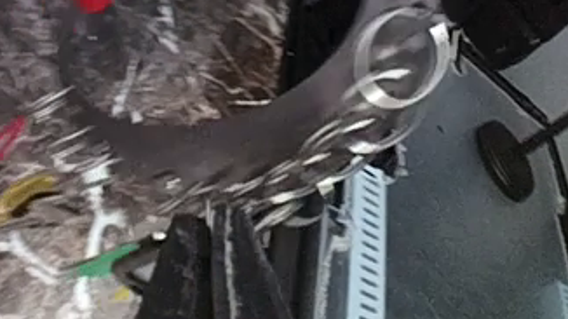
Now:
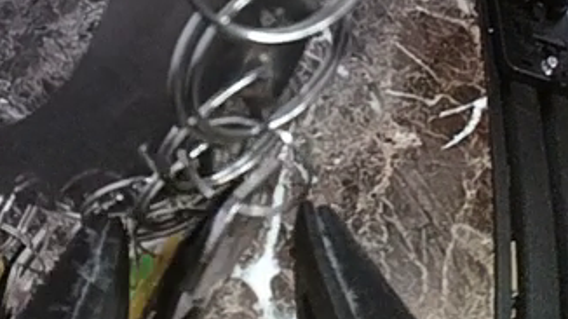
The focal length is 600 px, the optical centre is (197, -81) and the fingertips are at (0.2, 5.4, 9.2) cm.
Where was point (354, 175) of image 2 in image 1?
[167, 125]
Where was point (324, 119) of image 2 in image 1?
[155, 79]
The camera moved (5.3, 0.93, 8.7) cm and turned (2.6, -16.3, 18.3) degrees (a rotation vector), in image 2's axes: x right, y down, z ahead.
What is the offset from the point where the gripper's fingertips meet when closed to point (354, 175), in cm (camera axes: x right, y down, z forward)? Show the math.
Match in image 1: (167, 125)
Lens distortion: too large to triangulate
Depth by eye ≈ 26.2 cm
Right of the camera ≈ 7.5 cm
Down from the camera ≈ 12.2 cm
Offset = (right, down, depth) - fingertips = (7.5, 12.2, 26.2) - (0.2, 5.4, 9.2) = (7.3, 6.8, 17.0) cm
Between the fingers? no
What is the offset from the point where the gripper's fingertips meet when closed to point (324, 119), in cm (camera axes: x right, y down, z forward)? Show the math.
Match in image 1: (155, 79)
Lens distortion: too large to triangulate
Depth by eye ≈ 28.9 cm
Right of the camera ≈ 6.5 cm
Down from the camera ≈ 10.2 cm
Offset = (right, down, depth) - fingertips = (6.5, 10.2, 28.9) - (0.2, 5.4, 9.2) = (6.3, 4.8, 19.7) cm
Between the fingers? no
